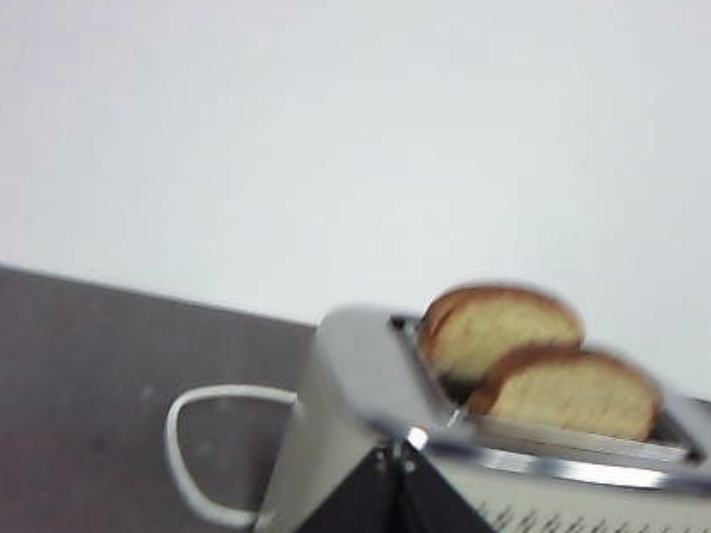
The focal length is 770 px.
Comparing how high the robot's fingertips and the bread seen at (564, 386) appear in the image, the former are lower.
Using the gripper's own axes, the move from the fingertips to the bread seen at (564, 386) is 8.8 centimeters to the right, 10.5 centimeters down and 24.4 centimeters forward.
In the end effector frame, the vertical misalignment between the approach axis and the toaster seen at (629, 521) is 16.9 centimeters down.
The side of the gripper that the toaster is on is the right.
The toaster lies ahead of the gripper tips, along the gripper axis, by 22.0 centimeters.
